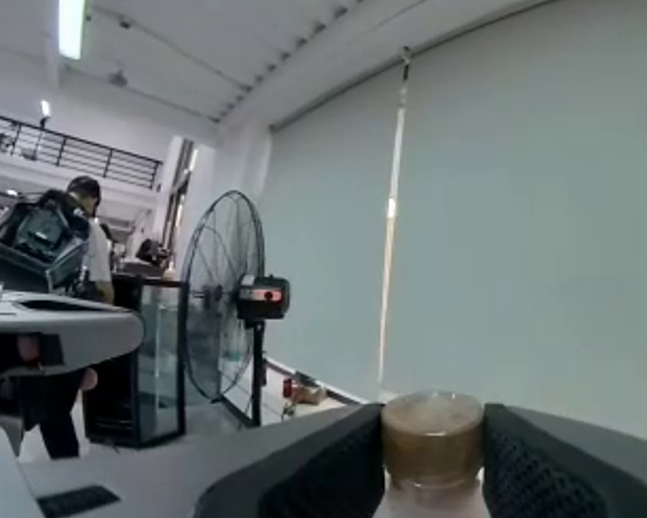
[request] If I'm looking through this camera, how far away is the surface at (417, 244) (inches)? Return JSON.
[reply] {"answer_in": 59.2}
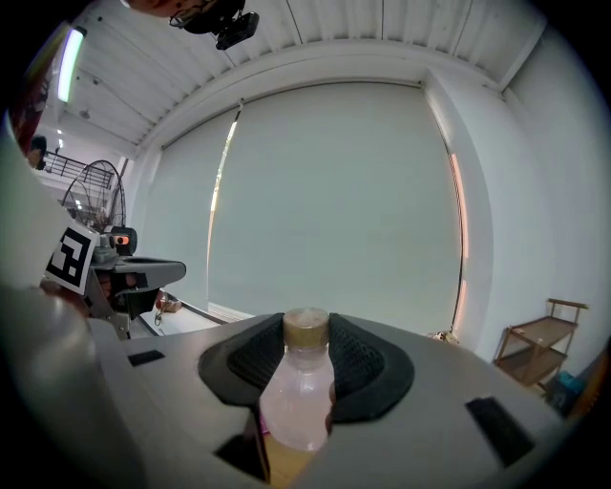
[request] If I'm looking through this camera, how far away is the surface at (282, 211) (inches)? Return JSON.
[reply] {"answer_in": 34.6}
